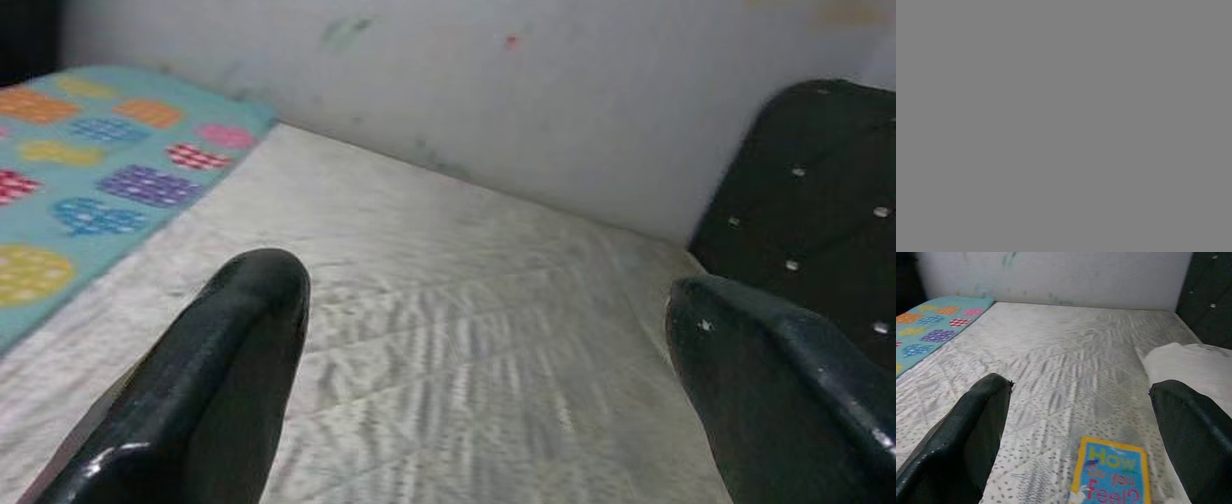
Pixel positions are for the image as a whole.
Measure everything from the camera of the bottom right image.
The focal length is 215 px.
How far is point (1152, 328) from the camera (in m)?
1.134
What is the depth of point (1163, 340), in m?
1.020
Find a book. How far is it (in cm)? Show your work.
Location: (1111, 472)
Endpoints: (1074, 470), (1148, 470)
Apparent size = 1148 - 1074 = 74 px
True size ≈ 16.5 cm
Depth = focal length · true size / apparent size = 215 · 16.5 / 74 = 47.9 cm
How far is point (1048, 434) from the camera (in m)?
0.562
